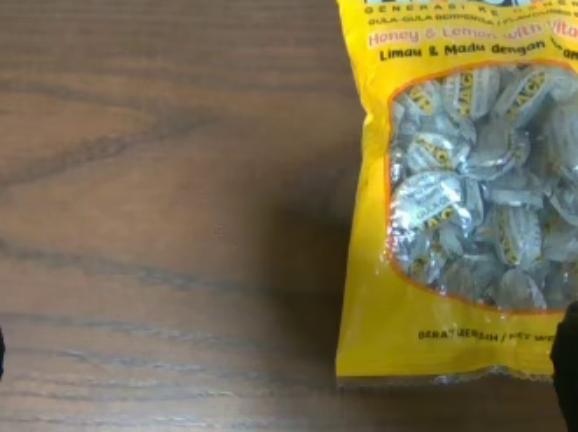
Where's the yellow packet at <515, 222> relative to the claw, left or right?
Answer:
right
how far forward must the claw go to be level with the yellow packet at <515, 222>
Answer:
0.078 m
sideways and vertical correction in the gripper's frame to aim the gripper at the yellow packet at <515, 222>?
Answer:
0.074 m right, then 0.026 m down
